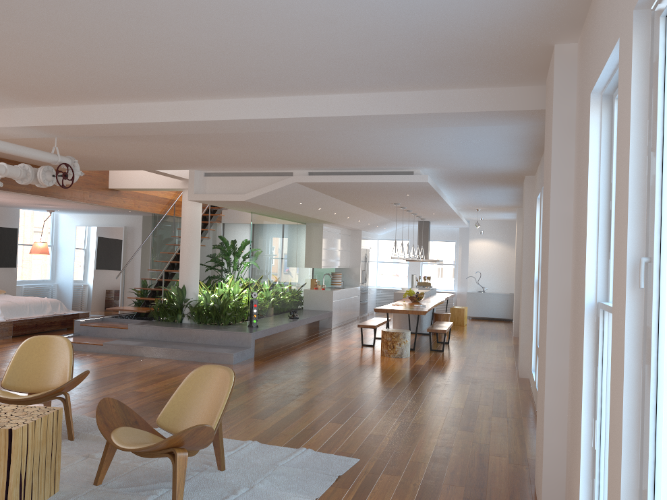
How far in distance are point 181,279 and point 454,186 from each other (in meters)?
4.68

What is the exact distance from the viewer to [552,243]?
3463 mm

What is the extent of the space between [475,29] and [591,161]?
1.03m

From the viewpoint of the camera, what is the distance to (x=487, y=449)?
15.9 feet

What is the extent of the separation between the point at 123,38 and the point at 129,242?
10.8 metres

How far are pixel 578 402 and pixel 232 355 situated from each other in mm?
5903

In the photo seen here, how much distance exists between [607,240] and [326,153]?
4.39 metres

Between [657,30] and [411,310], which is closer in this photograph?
[657,30]

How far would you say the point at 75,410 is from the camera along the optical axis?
18.3 ft

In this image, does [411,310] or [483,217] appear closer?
[411,310]

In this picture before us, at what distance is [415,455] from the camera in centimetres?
463

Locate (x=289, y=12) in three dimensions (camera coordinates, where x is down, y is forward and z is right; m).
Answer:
(-1.26, 3.16, -0.23)

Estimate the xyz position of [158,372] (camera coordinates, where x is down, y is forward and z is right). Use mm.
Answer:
(1538, 7479, -2182)

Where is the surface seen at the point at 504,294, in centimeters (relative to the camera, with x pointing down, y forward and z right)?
(120, 1596, 456)

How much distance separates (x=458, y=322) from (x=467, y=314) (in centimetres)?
201

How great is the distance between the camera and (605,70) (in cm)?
251

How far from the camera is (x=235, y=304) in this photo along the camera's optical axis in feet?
33.2

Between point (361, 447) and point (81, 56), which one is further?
point (361, 447)

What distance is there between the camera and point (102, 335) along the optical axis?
9.48 meters

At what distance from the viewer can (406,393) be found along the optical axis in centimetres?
681

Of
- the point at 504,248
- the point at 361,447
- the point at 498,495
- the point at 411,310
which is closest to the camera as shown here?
the point at 498,495

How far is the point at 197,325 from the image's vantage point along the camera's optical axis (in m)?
9.53

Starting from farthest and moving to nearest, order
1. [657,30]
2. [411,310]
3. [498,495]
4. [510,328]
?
[510,328] → [411,310] → [498,495] → [657,30]
